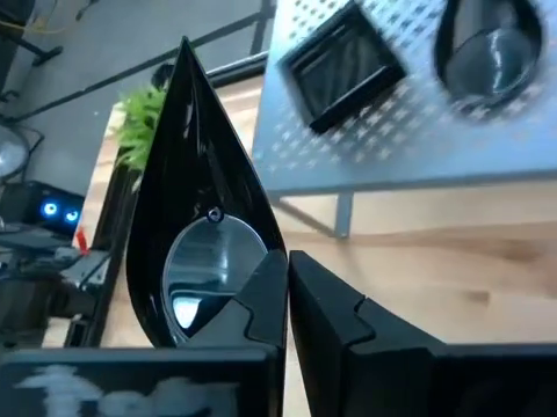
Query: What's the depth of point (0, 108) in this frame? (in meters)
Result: 3.985m
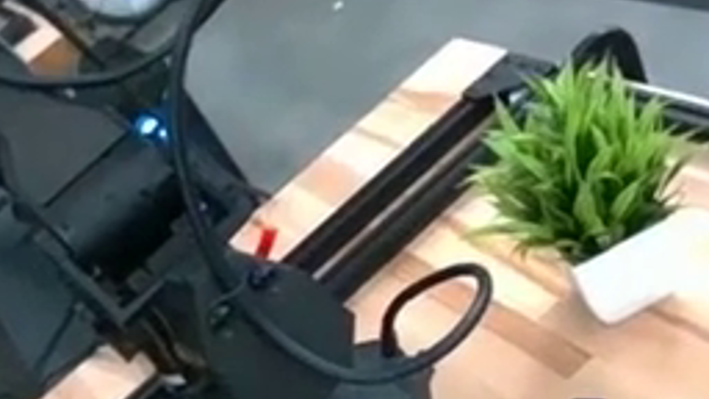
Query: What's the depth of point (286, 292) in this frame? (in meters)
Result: 0.374m
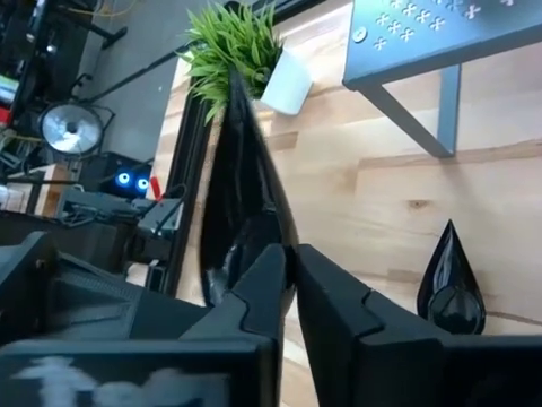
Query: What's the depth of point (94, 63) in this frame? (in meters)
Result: 4.525m
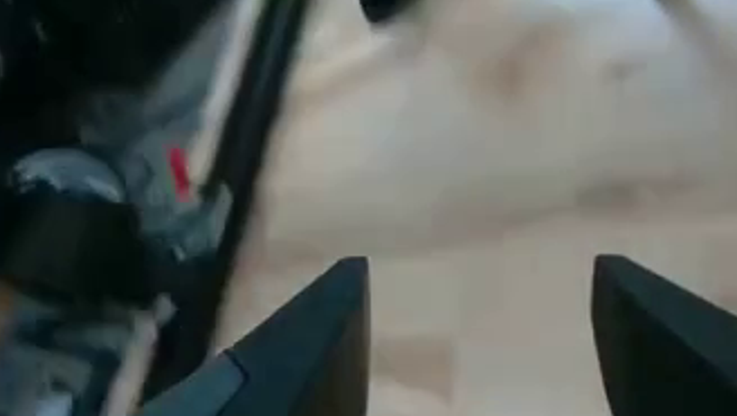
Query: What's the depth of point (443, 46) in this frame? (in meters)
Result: 0.485m
